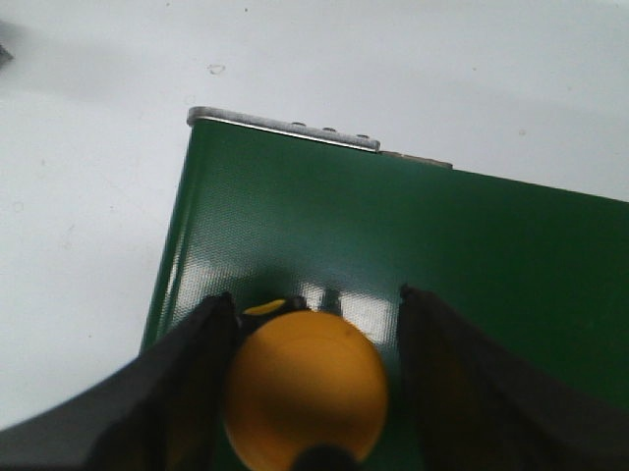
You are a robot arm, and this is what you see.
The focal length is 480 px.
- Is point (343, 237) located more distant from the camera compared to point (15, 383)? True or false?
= false
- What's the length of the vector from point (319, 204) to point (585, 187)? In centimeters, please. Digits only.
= 17.5
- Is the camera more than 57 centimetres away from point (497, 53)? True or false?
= false
